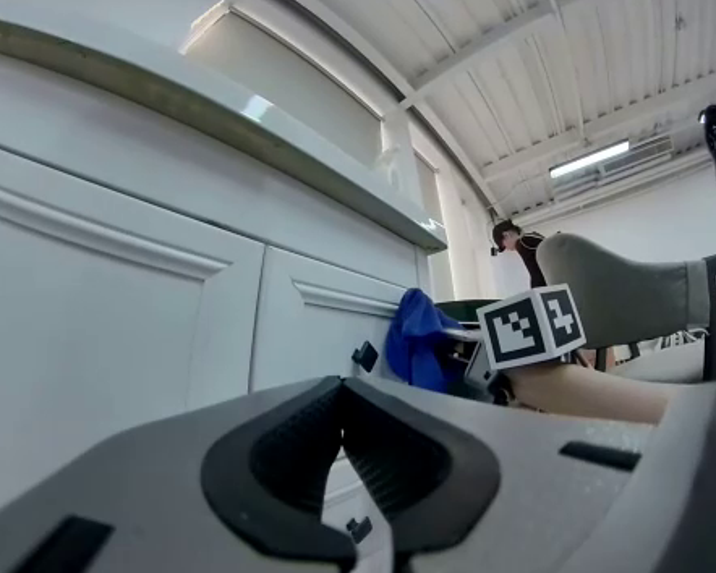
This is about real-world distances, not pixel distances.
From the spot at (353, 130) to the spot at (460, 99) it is 1.46 meters.
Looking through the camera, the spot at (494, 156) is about 2.90 meters away.
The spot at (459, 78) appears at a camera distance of 1.86 meters.
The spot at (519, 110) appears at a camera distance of 2.14 meters.
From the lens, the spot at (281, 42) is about 1.24 meters away.
